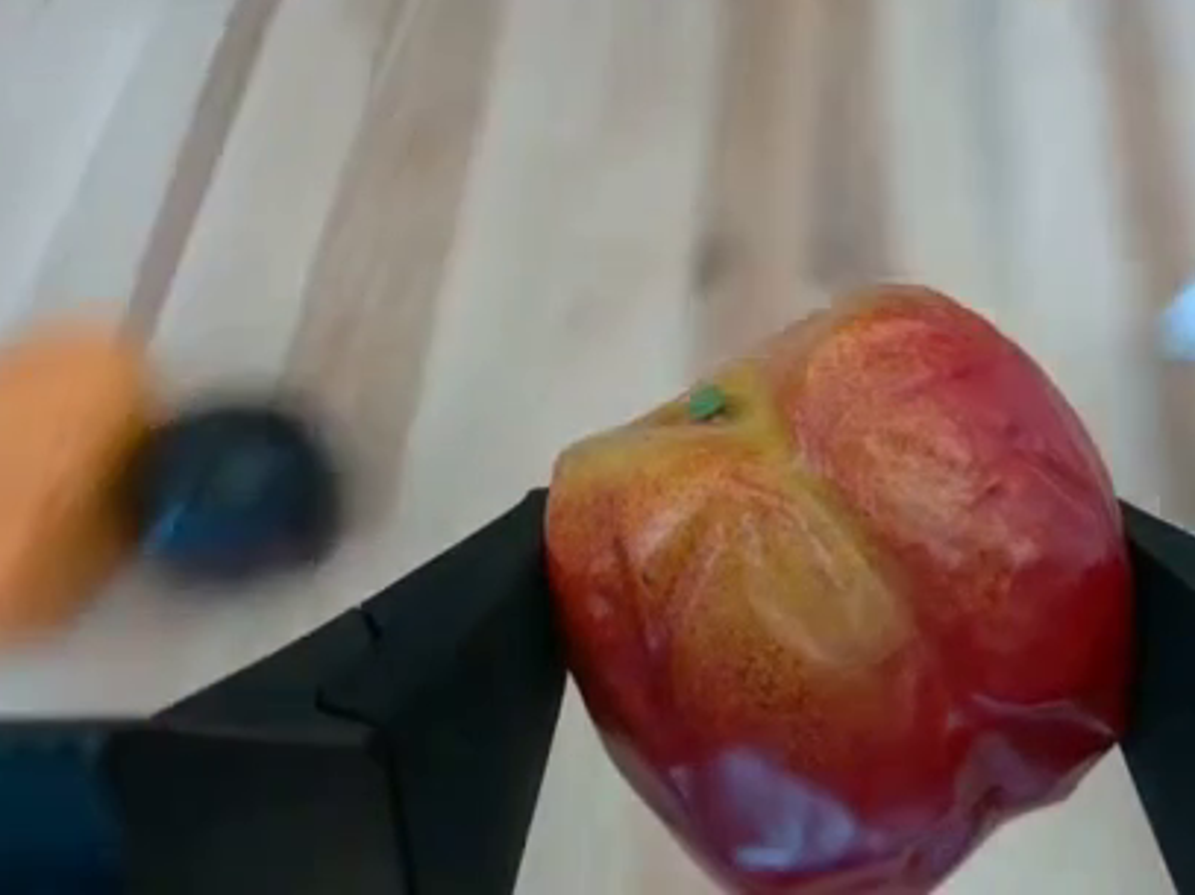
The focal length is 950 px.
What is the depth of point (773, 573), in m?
0.09
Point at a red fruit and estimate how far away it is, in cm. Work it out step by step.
Position in the image: (838, 553)
Edges: (609, 744), (1104, 474)
Size in pixels = √((1104 - 609)² + (744 - 474)²) = 564 px
True size ≈ 5.5 cm
Depth = focal length · true size / size in pixels = 950 · 5.5 / 564 = 9.3 cm
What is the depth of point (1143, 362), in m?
0.36
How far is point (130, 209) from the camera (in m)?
0.34
